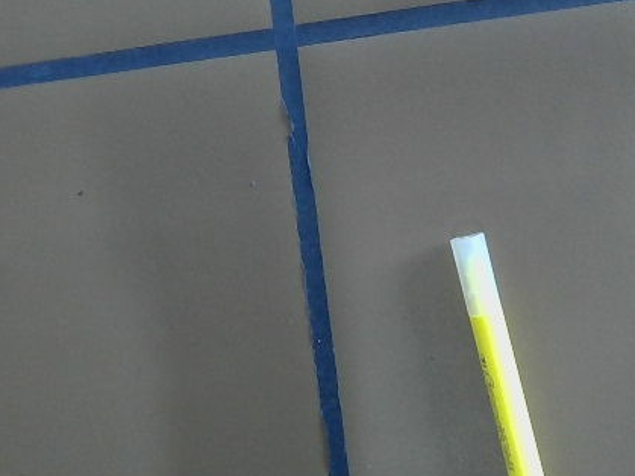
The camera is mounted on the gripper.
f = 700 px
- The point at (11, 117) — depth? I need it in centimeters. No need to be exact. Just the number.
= 35
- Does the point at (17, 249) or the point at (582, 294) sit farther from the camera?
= point at (17, 249)
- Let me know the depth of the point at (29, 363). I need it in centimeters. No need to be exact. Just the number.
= 36
